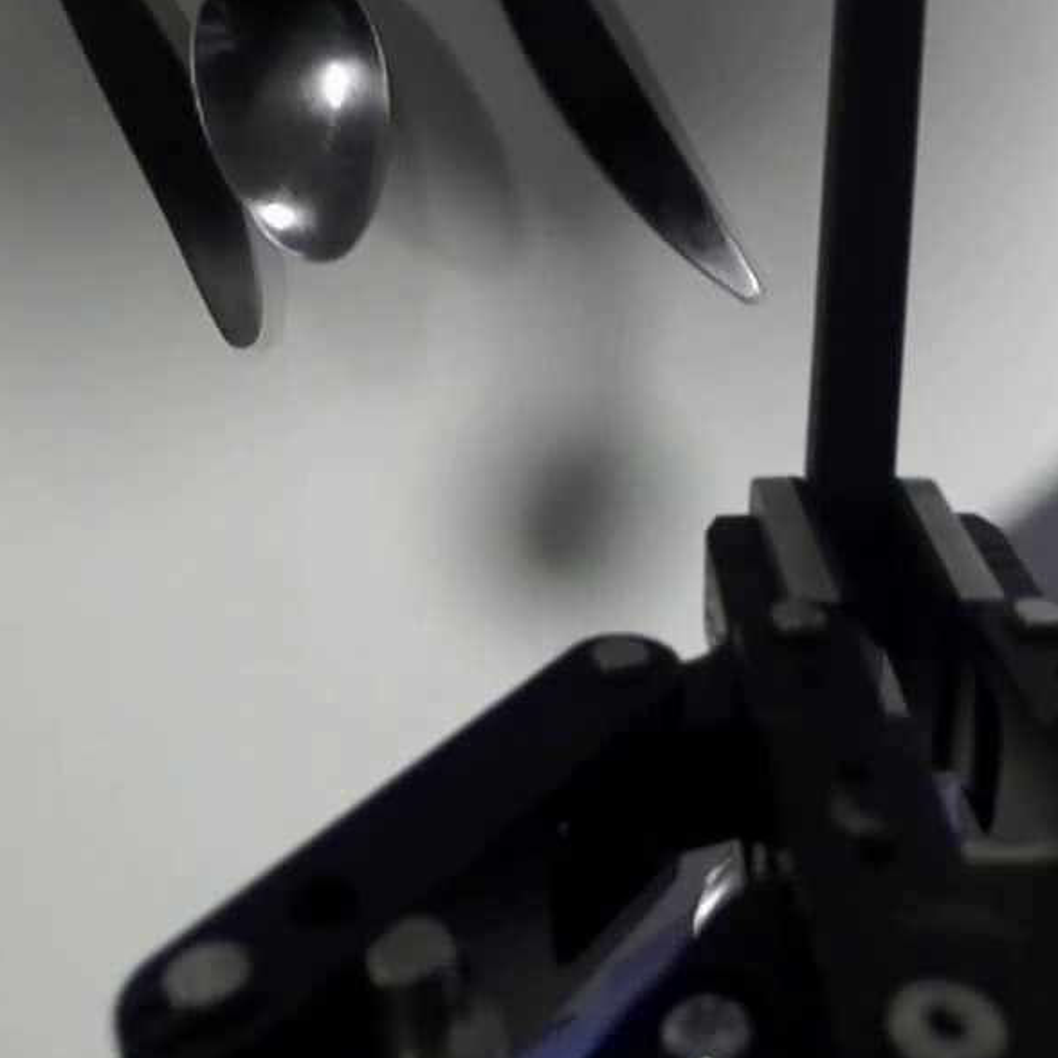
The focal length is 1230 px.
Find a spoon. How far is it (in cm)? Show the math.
Pixel: (294, 82)
Endpoints: (193, 26), (363, 8)
Span in the image = sqrt((363 - 193)**2 + (26 - 8)**2) = 171 px
Physical span ~ 3.4 cm
Depth = focal length * physical span / span in the image = 1230 * 3.4 / 171 = 24.5 cm
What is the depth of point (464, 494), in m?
0.296
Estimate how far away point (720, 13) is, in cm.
23.8
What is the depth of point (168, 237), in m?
0.274
